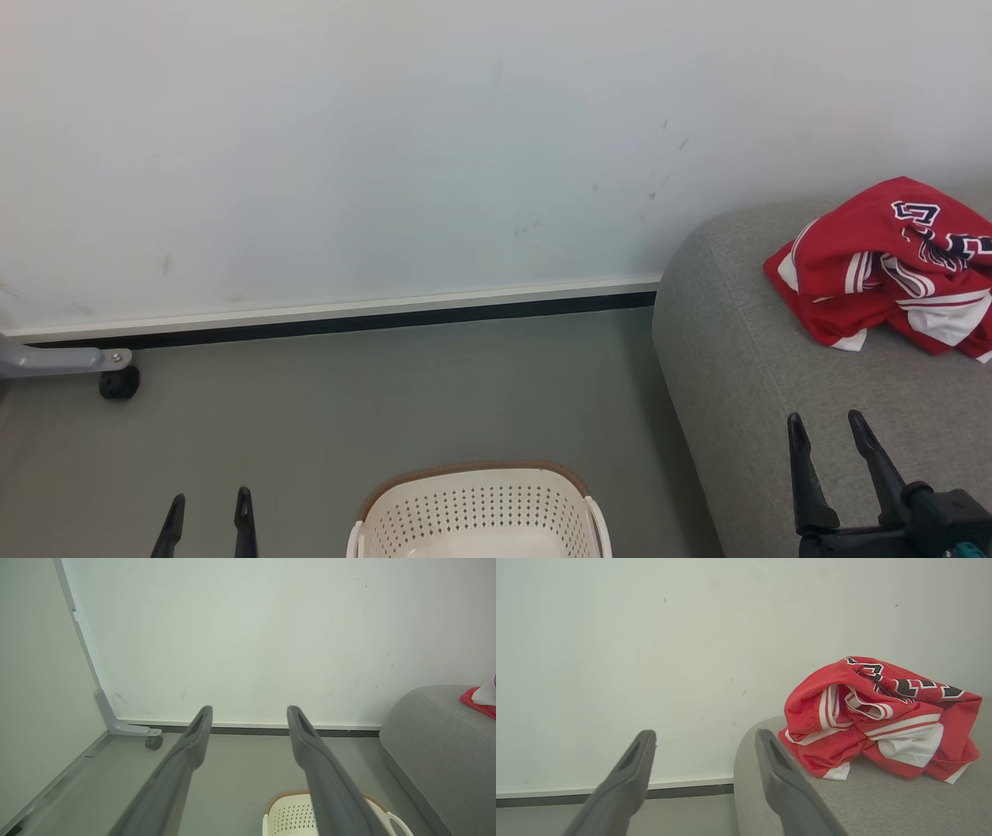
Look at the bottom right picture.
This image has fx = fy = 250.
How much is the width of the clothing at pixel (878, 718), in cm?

My estimate is 14.3 centimeters.

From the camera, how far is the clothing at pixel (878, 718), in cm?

Maybe 28.6 centimeters.

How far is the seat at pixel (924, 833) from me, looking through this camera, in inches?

The depth is 9.7 inches.

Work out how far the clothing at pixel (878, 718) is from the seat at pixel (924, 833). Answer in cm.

Best guess: 12.8 centimeters.

